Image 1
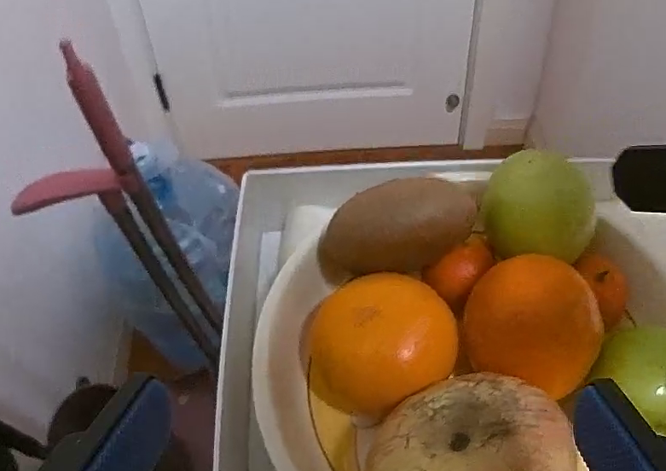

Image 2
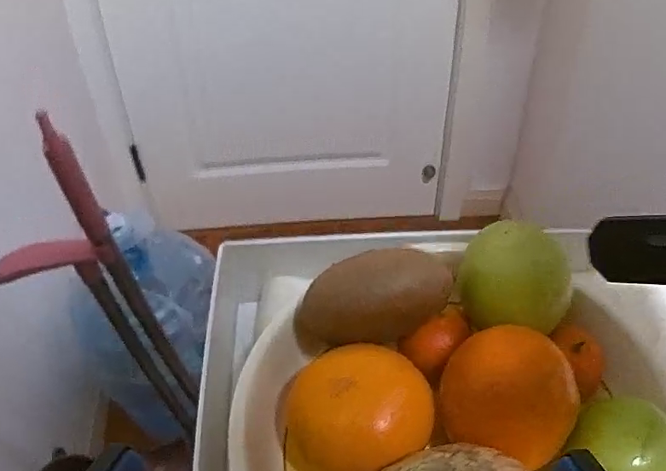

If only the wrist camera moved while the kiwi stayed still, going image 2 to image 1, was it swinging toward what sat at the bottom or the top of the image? the bottom
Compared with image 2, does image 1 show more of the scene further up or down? down
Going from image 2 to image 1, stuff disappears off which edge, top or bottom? top
